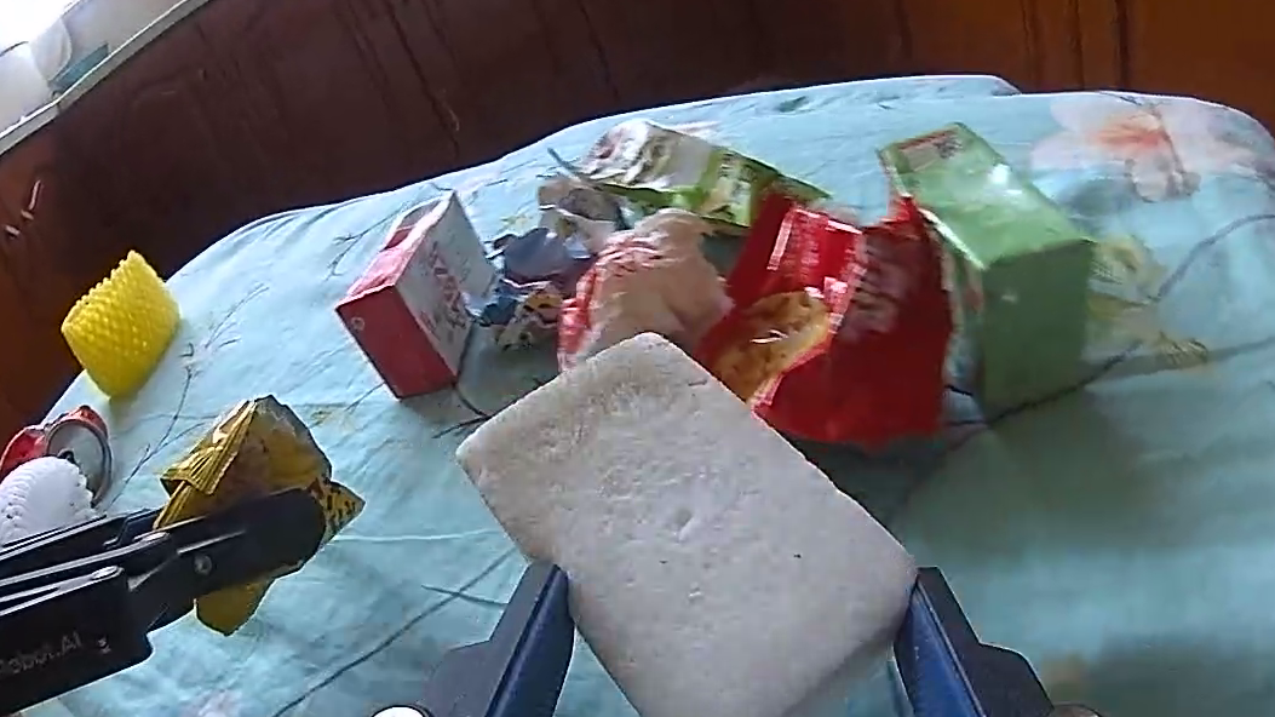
- The red snack bag located at (836, 330) gets reached by a sideways scan starting at the image centre if the scan goes which way, left or right? Format: JSON
- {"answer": "right"}
- Turning the camera which way, right or left, would succeed in moving the red snack bag located at (836, 330) toward the centre of the frame? Format: JSON
- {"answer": "right"}
